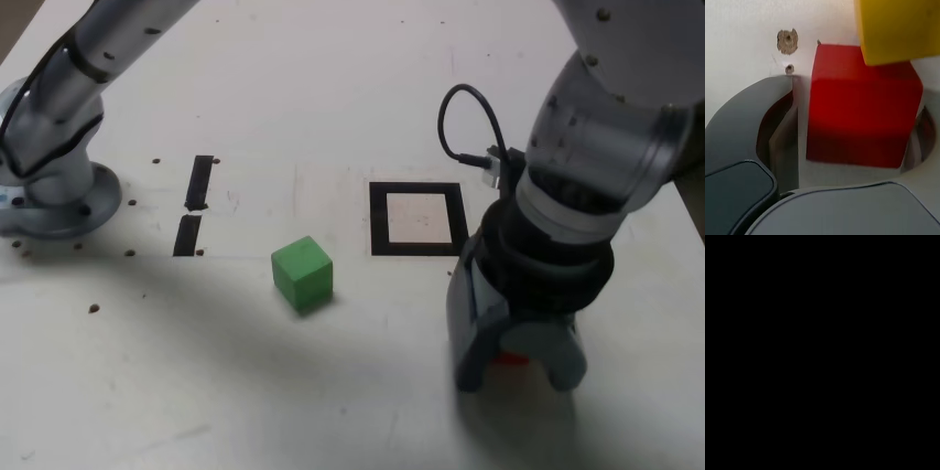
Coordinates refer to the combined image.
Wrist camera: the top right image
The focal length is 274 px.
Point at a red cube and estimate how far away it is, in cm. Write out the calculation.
Position in the image: (859, 110)
Edges: (809, 101), (917, 112)
Size in pixels = √((917 − 809)² + (112 − 101)²) = 109 px
Real size ≈ 3.9 cm
Distance = focal length × real size ÷ size in pixels = 274 × 3.9 ÷ 109 = 9.8 cm
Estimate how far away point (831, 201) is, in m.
0.06
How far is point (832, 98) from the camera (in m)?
0.10
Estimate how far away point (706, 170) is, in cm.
7.6
